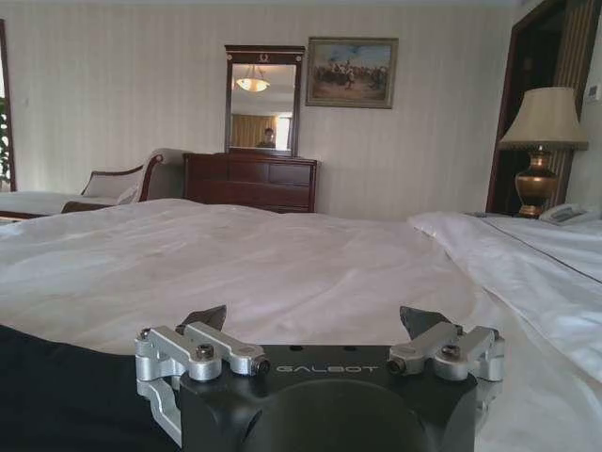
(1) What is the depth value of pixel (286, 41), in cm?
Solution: 341
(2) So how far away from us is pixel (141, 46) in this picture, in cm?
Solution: 358
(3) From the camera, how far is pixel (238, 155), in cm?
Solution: 318
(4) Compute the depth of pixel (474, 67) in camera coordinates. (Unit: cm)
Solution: 325
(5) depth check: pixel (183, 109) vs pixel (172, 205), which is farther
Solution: pixel (183, 109)
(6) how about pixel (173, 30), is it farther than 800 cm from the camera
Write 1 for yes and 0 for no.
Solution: 0
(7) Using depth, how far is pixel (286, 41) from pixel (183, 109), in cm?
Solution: 118
